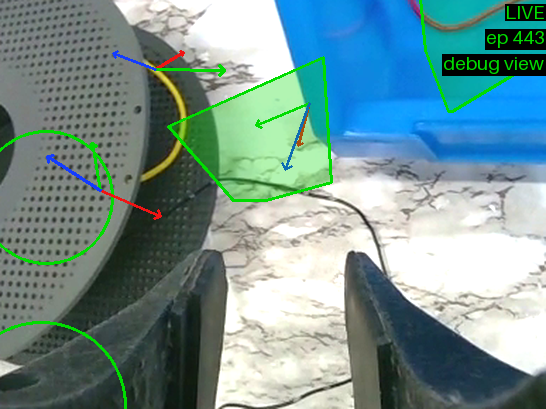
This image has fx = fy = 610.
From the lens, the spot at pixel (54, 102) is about 28.0 centimetres away.
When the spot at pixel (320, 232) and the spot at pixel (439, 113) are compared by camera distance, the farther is the spot at pixel (320, 232).
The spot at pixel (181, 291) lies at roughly 11.6 centimetres from the camera.
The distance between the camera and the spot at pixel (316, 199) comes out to 29.1 centimetres.
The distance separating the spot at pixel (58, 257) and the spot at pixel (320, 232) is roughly 11.5 centimetres.
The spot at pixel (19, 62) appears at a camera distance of 29.4 centimetres.
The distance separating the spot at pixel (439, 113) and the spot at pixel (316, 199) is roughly 8.8 centimetres.
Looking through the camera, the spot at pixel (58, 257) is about 26.0 centimetres away.
